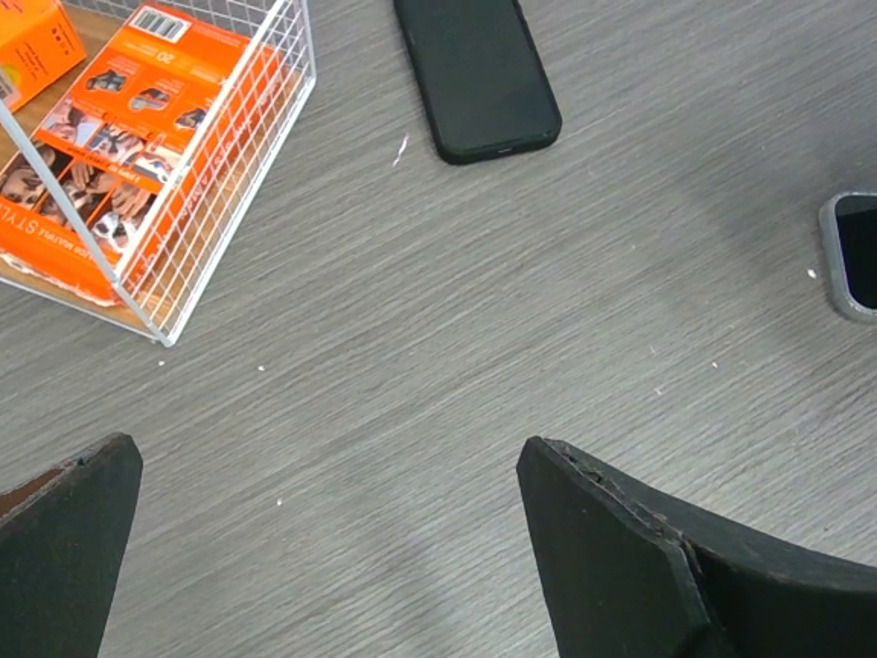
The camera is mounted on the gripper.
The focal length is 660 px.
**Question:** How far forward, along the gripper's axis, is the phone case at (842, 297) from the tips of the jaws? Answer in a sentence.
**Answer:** The approach depth from the fingertips to the phone case at (842, 297) is about 169 millimetres.

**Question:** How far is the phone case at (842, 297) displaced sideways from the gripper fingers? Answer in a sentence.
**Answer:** Measured left/right from the fingertips, the phone case at (842, 297) sits 266 millimetres right.

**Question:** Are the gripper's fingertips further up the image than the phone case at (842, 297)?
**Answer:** No.

